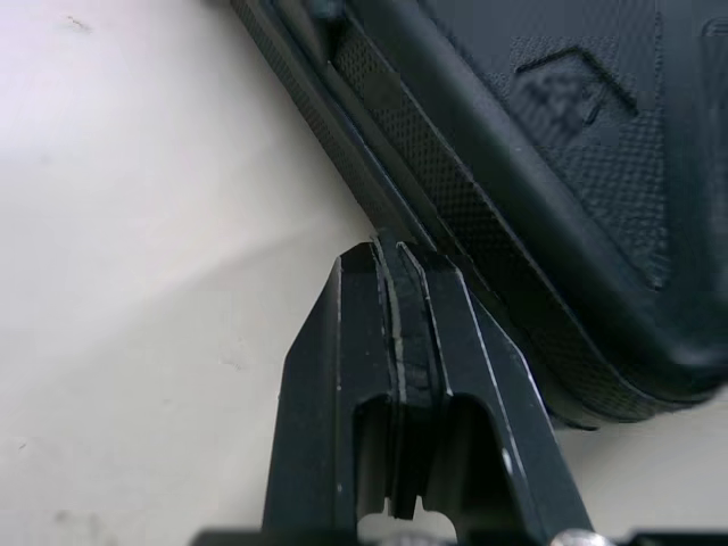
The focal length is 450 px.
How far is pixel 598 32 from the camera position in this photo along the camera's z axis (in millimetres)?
93

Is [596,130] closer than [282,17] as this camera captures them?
Yes

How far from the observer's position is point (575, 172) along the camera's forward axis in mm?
76

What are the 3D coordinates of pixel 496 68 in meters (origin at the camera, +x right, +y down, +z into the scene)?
(0.025, -0.038, 0.083)

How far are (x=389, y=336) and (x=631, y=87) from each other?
2.84 inches

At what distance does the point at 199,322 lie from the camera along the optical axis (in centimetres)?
10.2

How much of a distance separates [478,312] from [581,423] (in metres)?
0.037

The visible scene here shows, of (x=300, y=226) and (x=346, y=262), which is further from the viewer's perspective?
(x=300, y=226)

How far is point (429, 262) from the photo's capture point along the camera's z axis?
2.88 inches

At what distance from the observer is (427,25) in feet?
0.277

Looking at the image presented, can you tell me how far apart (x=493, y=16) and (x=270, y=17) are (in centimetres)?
6.0

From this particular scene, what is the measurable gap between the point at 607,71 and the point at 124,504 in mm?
129

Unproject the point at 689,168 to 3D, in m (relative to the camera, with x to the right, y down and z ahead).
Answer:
(0.059, -0.019, 0.081)

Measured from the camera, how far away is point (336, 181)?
4.87 inches

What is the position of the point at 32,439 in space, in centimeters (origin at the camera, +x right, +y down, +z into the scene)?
(-6.6, 3.4, 8.8)

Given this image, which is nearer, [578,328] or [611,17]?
[578,328]

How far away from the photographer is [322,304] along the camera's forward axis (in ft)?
0.227

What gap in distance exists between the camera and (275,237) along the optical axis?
0.113 m

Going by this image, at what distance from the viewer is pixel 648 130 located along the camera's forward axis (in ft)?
0.274
